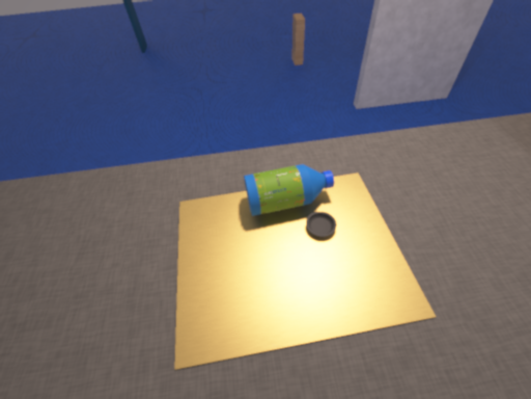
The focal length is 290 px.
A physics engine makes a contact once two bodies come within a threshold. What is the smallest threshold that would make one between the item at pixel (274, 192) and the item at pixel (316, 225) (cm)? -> 1.6
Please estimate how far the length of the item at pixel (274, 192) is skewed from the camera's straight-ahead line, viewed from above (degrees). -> 81
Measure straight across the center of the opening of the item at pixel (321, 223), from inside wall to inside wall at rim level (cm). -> 4.3
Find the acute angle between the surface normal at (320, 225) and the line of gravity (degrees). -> 0
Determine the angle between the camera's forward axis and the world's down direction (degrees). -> 40
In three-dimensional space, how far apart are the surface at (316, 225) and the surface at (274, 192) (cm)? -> 9.3
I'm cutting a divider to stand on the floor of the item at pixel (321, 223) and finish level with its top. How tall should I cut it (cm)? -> 0.8
